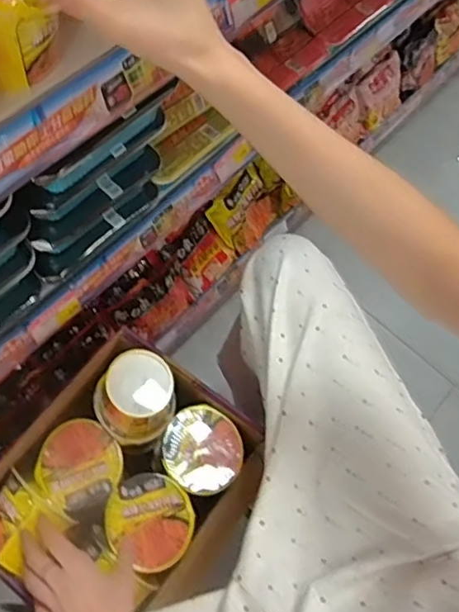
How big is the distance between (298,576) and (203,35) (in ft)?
1.630

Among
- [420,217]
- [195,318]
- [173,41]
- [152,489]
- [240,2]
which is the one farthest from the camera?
[195,318]

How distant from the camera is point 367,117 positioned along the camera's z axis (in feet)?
4.246

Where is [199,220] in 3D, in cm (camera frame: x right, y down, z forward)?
(-5.8, -16.4, 103.6)

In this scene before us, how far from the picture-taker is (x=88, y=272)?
668 mm

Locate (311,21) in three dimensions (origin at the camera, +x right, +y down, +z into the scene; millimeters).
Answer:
(129, -441, 825)

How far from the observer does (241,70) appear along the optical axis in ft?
1.085

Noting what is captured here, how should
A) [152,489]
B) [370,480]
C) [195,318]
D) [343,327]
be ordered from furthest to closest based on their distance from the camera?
1. [195,318]
2. [152,489]
3. [343,327]
4. [370,480]

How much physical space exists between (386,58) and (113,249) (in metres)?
0.951

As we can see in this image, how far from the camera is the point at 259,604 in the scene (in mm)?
571

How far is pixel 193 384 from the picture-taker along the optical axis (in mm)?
751

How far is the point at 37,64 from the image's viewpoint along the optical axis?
384mm

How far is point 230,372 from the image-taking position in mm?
1003

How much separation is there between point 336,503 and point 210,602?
154 millimetres

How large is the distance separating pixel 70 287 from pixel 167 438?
0.747ft

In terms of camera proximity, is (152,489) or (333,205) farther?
(152,489)

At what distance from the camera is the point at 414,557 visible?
53.3 centimetres

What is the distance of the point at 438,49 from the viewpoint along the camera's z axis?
1422mm

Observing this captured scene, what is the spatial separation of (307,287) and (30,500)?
1.269 ft

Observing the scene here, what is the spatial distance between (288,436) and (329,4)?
2.168 ft

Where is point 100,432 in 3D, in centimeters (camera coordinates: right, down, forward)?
(-16.5, 15.5, 71.7)

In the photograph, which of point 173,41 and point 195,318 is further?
point 195,318

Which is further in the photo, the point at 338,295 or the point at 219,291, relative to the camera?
the point at 219,291
